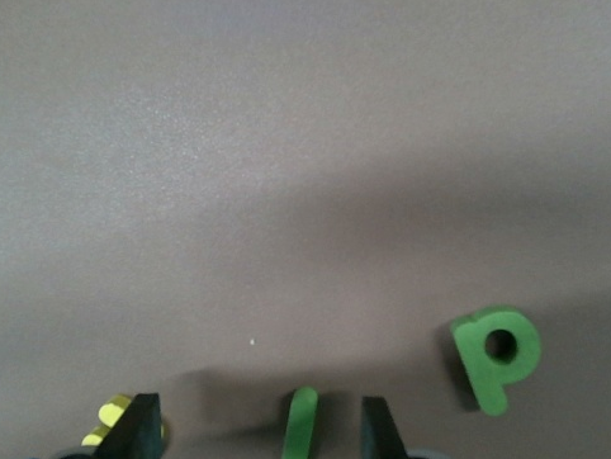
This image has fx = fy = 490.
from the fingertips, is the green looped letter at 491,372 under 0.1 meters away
yes
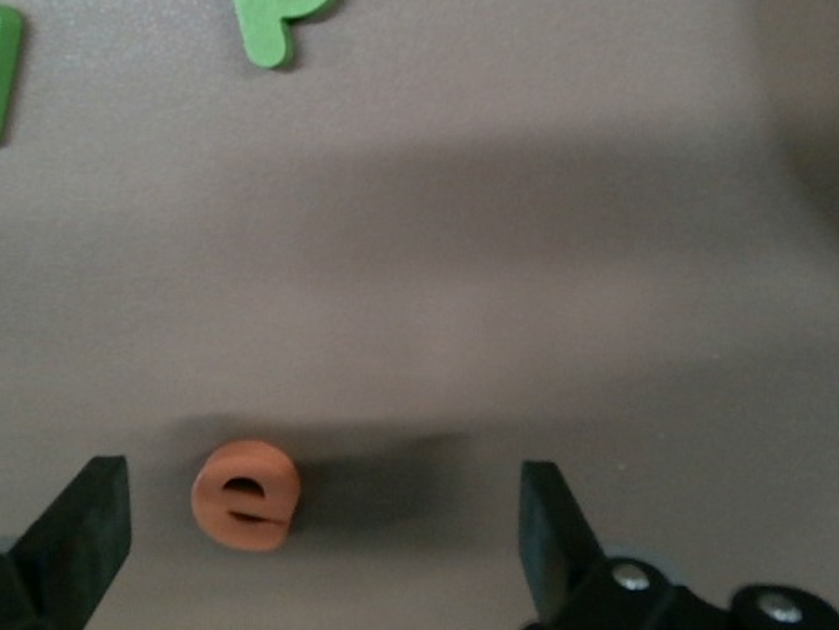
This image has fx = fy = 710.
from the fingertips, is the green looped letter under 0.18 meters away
yes
